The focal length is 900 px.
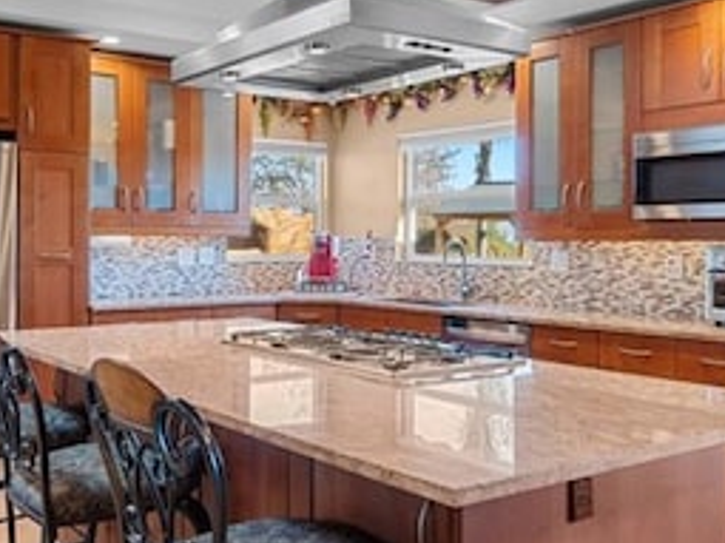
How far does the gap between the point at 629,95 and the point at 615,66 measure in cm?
19

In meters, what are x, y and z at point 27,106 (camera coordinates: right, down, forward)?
(-1.71, -0.84, 4.42)

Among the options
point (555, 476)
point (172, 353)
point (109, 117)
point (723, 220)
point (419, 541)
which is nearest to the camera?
point (555, 476)

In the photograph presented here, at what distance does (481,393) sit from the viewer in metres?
2.21

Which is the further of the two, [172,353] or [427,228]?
[427,228]

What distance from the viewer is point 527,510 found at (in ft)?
5.92

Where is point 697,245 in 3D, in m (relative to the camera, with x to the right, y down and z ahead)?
(1.58, -0.13, 4.37)

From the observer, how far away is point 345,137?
638 cm

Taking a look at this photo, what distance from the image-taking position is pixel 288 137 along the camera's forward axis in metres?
6.23

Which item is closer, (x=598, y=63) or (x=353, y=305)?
(x=598, y=63)

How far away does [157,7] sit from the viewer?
4.55 m

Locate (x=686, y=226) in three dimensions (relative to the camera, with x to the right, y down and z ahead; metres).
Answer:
(1.39, -0.21, 3.99)

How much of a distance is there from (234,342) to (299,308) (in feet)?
8.22

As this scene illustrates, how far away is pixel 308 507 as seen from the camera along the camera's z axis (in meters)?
2.16

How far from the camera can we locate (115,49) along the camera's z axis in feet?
16.1

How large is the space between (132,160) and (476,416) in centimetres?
359

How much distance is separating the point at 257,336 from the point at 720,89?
2230mm

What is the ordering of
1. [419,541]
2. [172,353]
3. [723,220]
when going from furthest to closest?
[723,220]
[172,353]
[419,541]

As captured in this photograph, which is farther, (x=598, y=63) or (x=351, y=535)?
(x=598, y=63)

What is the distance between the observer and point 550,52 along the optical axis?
455 cm

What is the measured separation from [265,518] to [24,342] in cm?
135

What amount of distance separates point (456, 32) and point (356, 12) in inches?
14.5

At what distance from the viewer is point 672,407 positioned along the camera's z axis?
2054 millimetres
